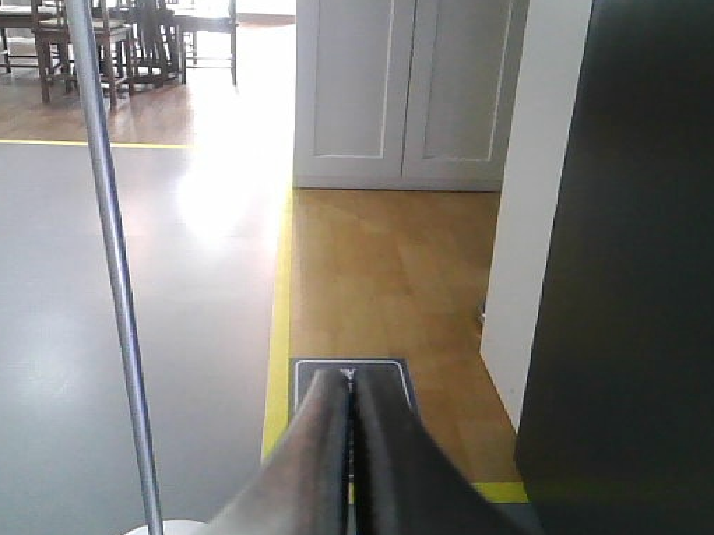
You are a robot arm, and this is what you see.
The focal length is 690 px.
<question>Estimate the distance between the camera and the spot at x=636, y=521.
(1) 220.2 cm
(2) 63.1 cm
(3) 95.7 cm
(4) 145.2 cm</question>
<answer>(3)</answer>
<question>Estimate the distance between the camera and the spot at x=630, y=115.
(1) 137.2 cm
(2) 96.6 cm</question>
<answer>(2)</answer>
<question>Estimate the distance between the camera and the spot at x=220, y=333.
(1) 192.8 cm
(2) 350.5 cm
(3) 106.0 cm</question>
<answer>(1)</answer>
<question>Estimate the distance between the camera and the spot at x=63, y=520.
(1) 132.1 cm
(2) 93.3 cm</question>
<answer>(1)</answer>
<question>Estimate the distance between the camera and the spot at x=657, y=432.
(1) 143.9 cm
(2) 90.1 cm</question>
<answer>(2)</answer>
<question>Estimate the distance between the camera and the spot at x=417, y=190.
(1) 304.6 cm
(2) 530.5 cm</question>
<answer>(1)</answer>
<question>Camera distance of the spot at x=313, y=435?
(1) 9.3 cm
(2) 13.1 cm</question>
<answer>(1)</answer>
